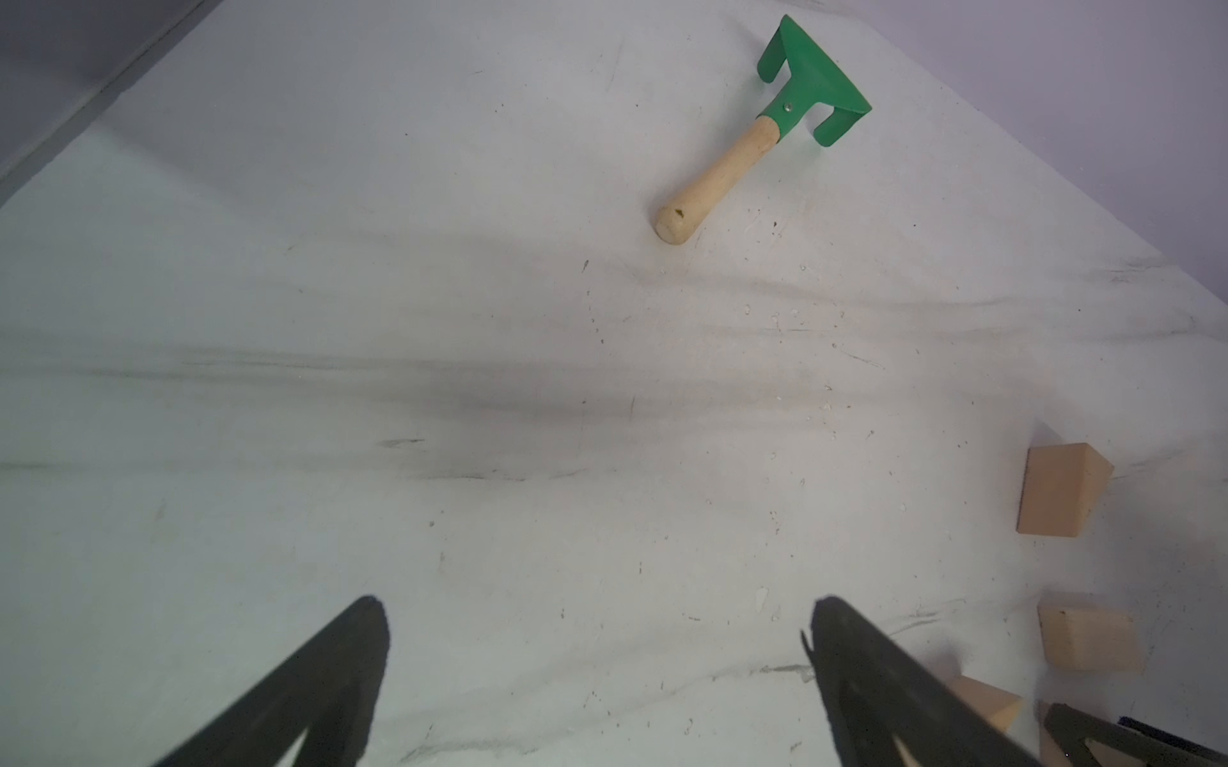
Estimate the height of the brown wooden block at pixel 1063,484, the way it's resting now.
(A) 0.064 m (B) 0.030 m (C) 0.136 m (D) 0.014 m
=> B
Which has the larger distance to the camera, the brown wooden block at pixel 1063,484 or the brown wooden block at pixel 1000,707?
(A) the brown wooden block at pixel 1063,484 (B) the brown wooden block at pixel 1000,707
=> A
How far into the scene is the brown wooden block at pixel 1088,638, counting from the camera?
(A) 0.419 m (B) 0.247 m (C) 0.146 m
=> B
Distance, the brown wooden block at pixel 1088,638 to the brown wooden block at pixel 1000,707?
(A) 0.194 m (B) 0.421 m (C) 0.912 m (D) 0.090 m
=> D
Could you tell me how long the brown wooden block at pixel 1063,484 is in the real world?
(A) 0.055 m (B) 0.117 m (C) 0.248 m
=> A
